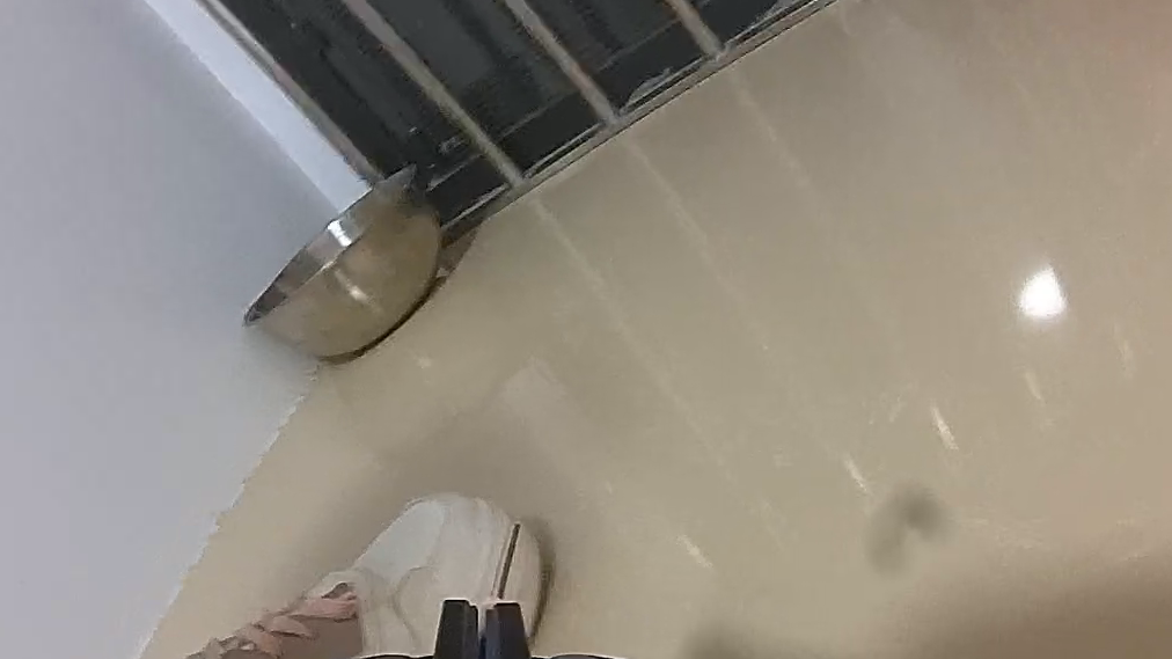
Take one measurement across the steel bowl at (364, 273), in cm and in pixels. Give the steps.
Physical size: about 19.1 cm
Edge pixels: (291, 343), (430, 210)
Size in pixels = sqrt((430 - 291)^2 + (343 - 210)^2) = 192 px
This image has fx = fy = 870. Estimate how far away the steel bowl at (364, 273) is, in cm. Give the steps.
Distance from the camera = focal length * physical size / size in pixels = 870 * 19.1 / 192 = 86.5 cm
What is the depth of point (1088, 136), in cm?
29.6
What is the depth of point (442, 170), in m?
0.958
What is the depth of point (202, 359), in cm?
83.1
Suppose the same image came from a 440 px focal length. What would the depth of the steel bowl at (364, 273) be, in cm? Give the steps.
Distance from the camera = focal length * physical size / size in pixels = 440 * 19.1 / 192 = 43.8 cm
